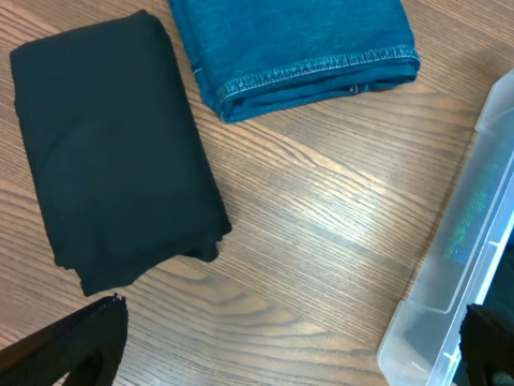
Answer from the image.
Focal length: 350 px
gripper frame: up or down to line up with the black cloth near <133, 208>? down
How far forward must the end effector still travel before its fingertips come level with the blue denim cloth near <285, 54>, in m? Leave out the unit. 0.264
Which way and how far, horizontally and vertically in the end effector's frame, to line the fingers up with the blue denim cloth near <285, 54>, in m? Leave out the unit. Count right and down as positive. -0.007, -0.048
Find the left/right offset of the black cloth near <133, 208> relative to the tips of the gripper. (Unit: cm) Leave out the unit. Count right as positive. -13.8
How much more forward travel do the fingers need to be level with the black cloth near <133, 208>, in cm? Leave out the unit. 19.3
